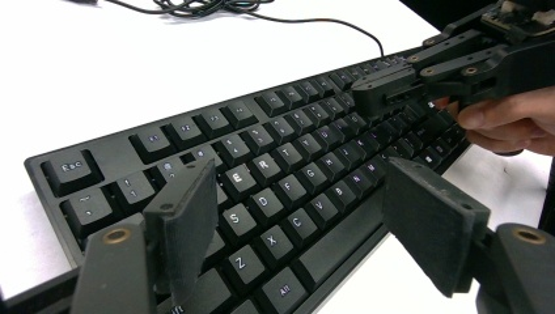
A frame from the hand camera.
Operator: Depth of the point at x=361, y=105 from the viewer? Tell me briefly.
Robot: It's roughly 19.2 cm from the lens.
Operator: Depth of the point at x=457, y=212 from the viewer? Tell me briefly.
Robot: That's 6.6 cm.
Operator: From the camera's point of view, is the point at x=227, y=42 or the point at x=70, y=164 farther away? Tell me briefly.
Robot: I think the point at x=227, y=42.
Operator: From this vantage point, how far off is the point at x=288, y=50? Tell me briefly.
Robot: Approximately 29.1 cm.
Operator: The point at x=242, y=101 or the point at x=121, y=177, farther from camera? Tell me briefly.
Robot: The point at x=242, y=101 is further away.
